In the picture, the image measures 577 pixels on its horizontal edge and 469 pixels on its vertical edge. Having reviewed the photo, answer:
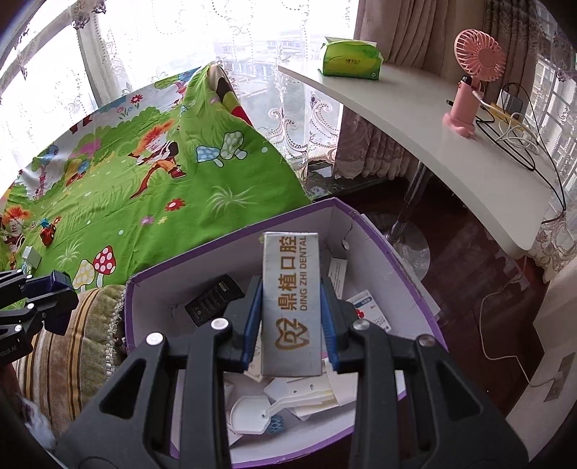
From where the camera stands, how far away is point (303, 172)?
3.125 ft

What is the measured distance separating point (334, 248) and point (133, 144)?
0.54 m

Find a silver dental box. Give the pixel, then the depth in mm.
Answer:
(291, 306), 106 mm

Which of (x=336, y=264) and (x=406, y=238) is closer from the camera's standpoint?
(x=336, y=264)

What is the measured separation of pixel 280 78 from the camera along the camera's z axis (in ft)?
2.07

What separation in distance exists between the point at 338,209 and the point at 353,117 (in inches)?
27.08

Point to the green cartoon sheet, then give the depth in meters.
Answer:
[144,188], 0.333 meters

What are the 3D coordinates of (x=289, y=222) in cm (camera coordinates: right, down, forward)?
(-0.3, -0.3, 27.9)

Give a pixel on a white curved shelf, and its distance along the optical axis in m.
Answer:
(450, 144), 0.230 m

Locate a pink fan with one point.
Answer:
[472, 82]

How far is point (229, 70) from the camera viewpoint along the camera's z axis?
0.56 meters

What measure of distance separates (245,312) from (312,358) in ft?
0.13

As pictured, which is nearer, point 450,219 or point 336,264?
point 336,264

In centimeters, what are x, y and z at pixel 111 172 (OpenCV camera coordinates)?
(-43.4, -12.5, 39.1)

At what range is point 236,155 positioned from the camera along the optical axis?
1.122ft

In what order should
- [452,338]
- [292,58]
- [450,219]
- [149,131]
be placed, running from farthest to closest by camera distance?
1. [450,219]
2. [452,338]
3. [292,58]
4. [149,131]

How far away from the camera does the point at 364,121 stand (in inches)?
31.88

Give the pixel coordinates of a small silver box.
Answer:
(30, 257)

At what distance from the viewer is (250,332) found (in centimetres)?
7.8

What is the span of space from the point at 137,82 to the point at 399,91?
29.37 inches

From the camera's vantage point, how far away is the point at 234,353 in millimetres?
67

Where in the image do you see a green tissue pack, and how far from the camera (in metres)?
(349,59), 0.363 metres

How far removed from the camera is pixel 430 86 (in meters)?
0.44
